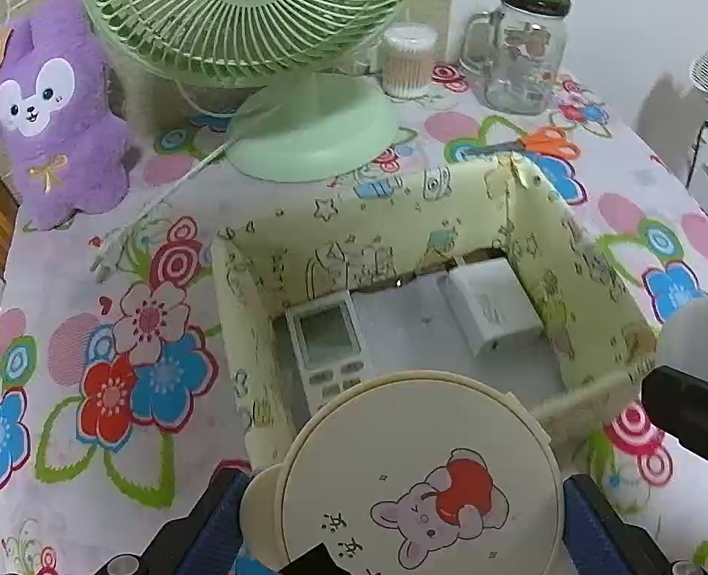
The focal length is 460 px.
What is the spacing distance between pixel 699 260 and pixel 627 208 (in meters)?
0.085

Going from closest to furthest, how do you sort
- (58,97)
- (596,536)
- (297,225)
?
(596,536) → (297,225) → (58,97)

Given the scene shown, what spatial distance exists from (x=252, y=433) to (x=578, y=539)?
0.130 m

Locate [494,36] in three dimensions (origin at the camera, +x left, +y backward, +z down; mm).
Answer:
(-130, -390, -256)

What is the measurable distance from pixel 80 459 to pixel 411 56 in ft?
1.520

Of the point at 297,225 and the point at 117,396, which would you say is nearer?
the point at 297,225

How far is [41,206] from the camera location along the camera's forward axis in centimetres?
36.7

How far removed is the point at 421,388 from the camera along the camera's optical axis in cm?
11.0

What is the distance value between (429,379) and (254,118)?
37.6cm

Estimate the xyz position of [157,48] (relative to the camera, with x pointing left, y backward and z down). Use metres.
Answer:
(0.130, -0.248, -0.159)

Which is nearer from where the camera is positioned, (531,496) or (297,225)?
(531,496)

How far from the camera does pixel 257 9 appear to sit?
8.95 inches

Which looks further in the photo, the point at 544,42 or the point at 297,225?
the point at 544,42

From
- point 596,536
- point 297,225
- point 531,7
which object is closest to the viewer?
point 596,536

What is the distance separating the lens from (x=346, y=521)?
0.318ft

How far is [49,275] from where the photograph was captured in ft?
1.193

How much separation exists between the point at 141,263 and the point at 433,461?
0.331 m

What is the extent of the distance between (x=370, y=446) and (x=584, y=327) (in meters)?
0.180

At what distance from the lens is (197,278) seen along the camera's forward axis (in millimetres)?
343

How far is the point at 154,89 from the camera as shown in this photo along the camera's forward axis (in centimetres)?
43.0

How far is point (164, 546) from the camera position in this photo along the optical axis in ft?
0.251

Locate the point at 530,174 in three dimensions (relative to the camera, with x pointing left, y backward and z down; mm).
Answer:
(-105, -256, -71)

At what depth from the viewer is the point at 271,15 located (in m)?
0.233
